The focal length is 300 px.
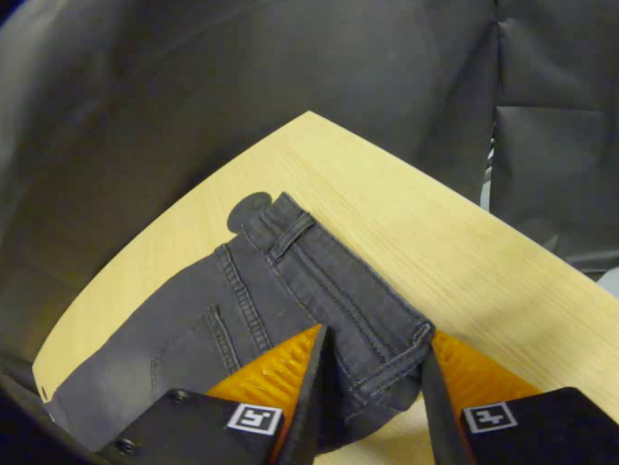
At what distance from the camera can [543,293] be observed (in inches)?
3.91

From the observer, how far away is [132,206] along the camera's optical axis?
0.369 m

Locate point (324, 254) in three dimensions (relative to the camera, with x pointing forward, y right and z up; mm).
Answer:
(172, 8, -15)

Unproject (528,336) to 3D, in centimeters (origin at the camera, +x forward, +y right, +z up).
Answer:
(9.3, 9.0, -5.4)

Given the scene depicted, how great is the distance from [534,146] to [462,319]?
0.631 metres

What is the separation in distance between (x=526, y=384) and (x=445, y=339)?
0.045m

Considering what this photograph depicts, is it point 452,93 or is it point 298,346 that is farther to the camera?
point 452,93

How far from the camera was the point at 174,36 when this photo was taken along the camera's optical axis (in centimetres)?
24.9

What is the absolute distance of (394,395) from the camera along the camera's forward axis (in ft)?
0.341

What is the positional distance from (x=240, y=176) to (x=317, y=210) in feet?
0.438

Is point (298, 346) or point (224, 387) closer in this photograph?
point (224, 387)

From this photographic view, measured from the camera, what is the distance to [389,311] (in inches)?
5.12

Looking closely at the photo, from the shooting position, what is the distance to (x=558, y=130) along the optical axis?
1.383 ft

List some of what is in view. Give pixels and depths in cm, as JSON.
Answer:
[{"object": "waist", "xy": [351, 308], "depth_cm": 14.1}]

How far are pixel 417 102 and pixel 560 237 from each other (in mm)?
665

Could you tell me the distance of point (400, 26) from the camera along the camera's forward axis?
0.312 meters

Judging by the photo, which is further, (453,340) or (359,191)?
(359,191)

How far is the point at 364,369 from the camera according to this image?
4.57 inches
